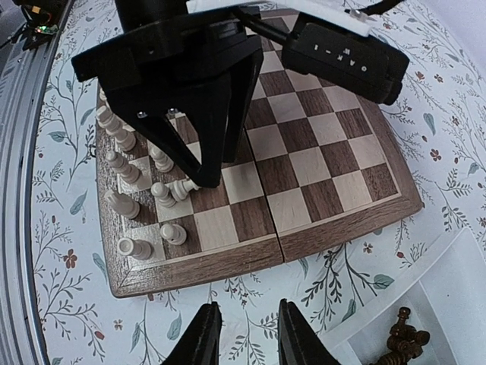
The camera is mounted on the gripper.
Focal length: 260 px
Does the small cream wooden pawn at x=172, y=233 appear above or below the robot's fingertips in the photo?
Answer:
above
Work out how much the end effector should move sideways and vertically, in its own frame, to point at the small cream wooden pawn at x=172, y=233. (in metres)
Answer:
left 0.052 metres and down 0.023 metres
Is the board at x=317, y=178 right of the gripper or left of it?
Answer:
right
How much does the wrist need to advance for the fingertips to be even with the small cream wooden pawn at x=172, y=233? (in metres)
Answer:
0.084 metres
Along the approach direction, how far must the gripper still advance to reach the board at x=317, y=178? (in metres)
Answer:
0.128 metres
